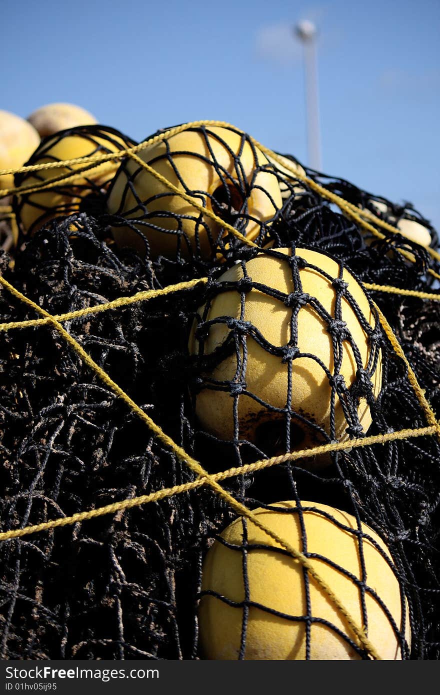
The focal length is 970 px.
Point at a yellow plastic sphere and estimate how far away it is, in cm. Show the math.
Pixel: (290, 589)
Edge pixels: (203, 591), (399, 589)
Span in the image = sqrt((399 - 203)^2 + (591 - 589)^2) = 196 px
Physical span ≈ 19.0 cm
Distance from the camera = focal length * physical span / span in the image = 970 * 19.0 / 196 = 94.0 cm
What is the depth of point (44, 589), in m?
0.97
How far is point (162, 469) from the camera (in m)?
1.03
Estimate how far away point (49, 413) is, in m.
1.03
